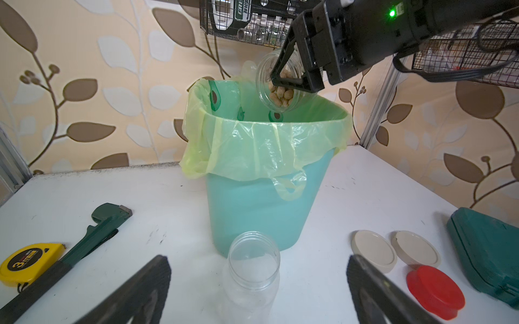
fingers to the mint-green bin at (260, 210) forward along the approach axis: 5.6 inches
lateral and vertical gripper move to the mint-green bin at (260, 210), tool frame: 0.1 inches to the right; 3.5 inches down
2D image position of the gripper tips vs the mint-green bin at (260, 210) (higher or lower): lower
